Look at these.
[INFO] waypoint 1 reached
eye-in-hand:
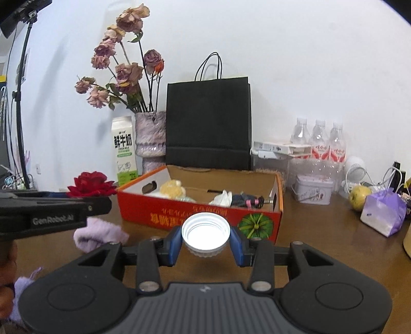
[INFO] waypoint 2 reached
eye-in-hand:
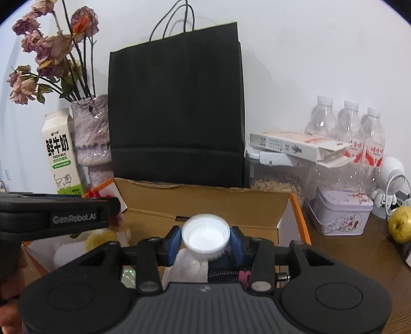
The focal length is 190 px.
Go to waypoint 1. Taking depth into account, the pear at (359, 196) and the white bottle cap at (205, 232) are 0.46 meters apart.
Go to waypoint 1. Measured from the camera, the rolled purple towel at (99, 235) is 0.27 meters away.
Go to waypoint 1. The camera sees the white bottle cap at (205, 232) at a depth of 0.14 meters.
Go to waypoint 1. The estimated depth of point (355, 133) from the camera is 0.47 meters.
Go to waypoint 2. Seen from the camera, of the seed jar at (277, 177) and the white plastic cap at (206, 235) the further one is the seed jar.
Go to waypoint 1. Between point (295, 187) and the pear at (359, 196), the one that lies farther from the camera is point (295, 187).
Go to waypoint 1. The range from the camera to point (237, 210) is 0.30 meters.
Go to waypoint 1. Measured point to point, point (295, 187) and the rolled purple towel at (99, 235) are 0.49 meters apart.
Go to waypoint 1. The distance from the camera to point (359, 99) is 0.43 meters.
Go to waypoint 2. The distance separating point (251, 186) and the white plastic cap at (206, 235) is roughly 0.19 meters.
